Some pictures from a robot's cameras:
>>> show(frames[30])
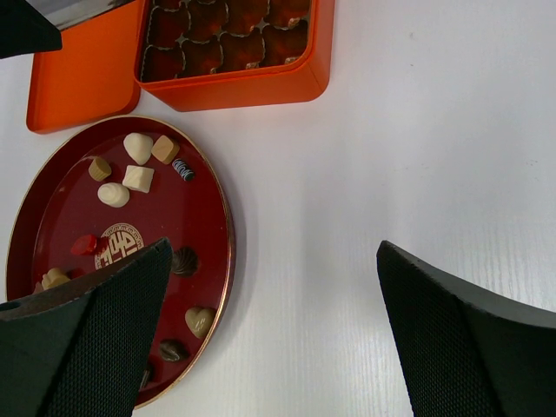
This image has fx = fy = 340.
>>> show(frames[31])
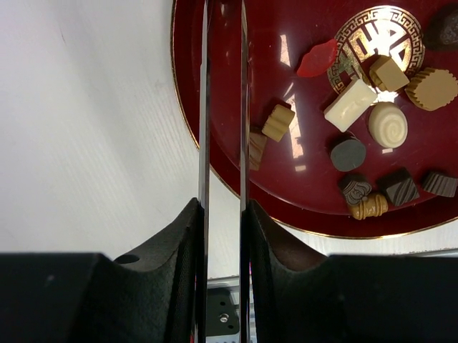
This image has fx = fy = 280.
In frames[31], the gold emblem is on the right.
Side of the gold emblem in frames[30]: left.
